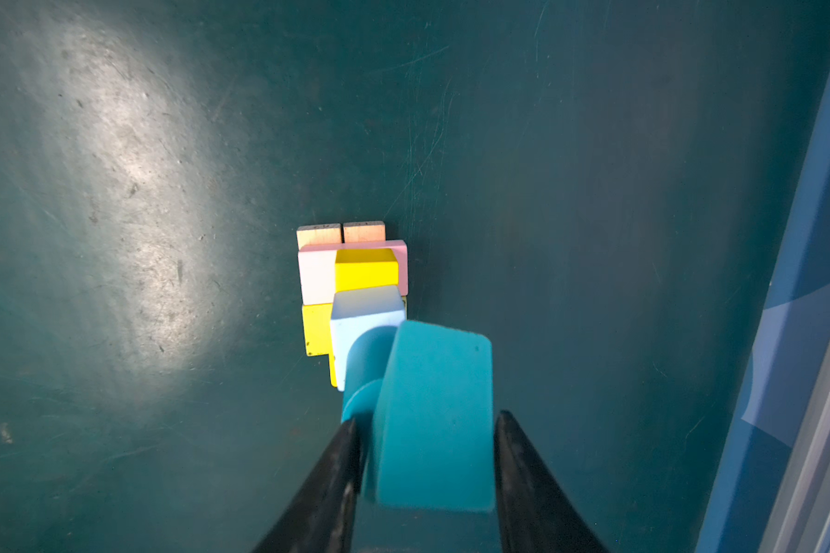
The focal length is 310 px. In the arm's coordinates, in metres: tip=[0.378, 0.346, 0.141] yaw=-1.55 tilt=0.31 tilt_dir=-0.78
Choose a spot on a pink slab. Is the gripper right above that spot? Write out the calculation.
Pink slab: at (315, 255)
Going straight down, the gripper lands at: (415, 432)
Error right in the image ~ -0.034 m
Error up in the image ~ 0.031 m
Image right, in the arm's axes = (cos(yaw), sin(yaw)) = (cos(-1.55), sin(-1.55)) = (0.021, -1.000)
Image up, in the arm's axes = (-sin(yaw), cos(yaw)) = (1.000, 0.021)
Move = error right * image right + error up * image up = -0.034 * (0.021, -1.000) + 0.031 * (1.000, 0.021) = (0.030, 0.035) m
New position = tip + move = (0.378, 0.346) + (0.030, 0.035) = (0.408, 0.381) m
Distance to move = sqrt(0.030**2 + 0.035**2) = 0.046 m
Lined up (within 0.02 m)? 0.046 >= 0.02, so no
